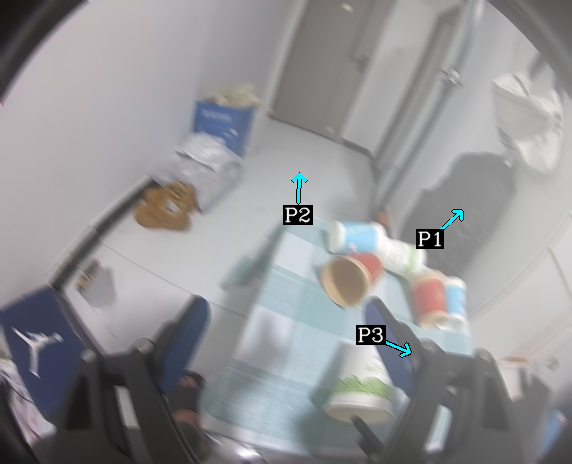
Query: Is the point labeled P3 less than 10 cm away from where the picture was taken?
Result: yes
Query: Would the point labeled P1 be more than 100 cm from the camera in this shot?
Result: no
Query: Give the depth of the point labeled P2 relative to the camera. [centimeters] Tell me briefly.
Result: Looks like 142.1 cm.
